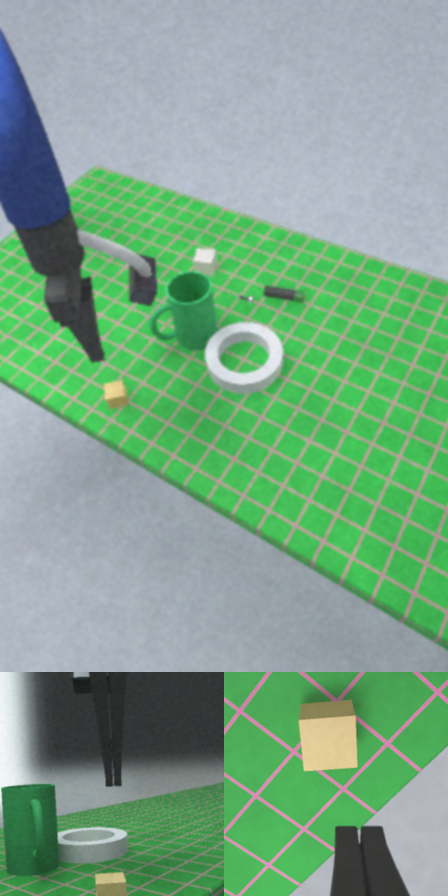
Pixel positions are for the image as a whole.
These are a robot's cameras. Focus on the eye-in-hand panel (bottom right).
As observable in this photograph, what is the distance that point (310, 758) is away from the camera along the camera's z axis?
19.8cm

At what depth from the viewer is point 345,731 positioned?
19.3cm

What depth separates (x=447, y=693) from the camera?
21.4 centimetres

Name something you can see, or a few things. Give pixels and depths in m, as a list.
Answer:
- cube (328, 735): 0.193 m

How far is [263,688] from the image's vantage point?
20.8 cm

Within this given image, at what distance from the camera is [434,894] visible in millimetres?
1350

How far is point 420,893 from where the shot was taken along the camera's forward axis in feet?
4.415

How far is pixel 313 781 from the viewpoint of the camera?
9.18 inches

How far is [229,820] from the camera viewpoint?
24.3cm
